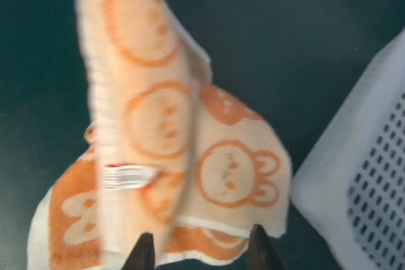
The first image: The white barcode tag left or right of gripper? left
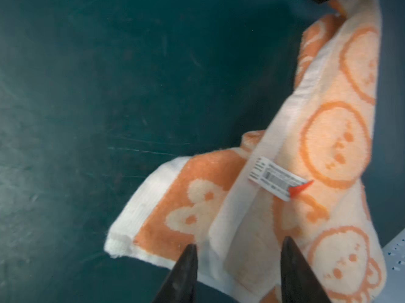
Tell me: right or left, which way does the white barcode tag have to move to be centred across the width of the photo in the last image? left
